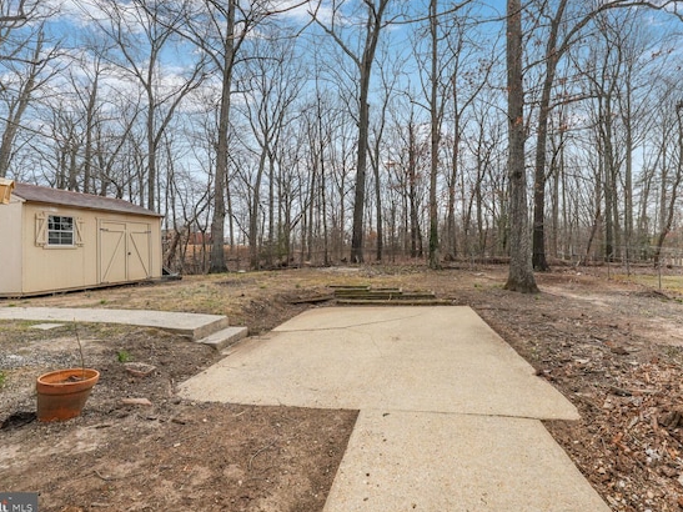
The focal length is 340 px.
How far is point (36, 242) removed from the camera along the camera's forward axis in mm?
8011

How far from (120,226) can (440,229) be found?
17.7 meters

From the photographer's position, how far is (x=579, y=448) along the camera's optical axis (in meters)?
1.93

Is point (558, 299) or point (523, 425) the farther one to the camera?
point (558, 299)

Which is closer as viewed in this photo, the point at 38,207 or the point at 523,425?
the point at 523,425

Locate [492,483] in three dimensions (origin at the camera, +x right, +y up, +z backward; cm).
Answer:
(73, -110, -163)

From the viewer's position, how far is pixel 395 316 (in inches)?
223

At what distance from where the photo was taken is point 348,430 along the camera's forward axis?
86.7 inches

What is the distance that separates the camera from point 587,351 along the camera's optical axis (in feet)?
11.5

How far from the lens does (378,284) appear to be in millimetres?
8660

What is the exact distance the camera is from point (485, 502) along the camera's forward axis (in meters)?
1.51

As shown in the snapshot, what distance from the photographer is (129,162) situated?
21.0 m

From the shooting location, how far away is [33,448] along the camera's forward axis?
1.96 meters

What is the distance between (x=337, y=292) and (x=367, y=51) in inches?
474

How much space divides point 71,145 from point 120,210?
4750mm

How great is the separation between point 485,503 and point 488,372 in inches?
68.9

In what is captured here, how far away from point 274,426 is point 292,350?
1.70 meters

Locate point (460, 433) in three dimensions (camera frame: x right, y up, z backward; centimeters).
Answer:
(73, -109, -208)

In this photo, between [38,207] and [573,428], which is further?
[38,207]

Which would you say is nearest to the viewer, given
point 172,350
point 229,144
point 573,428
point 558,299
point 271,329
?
point 573,428

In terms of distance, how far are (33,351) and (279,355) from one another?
236 centimetres

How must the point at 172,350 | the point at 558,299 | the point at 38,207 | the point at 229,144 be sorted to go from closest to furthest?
1. the point at 172,350
2. the point at 558,299
3. the point at 38,207
4. the point at 229,144

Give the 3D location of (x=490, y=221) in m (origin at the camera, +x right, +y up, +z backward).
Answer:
(9.74, 2.26, -21.97)
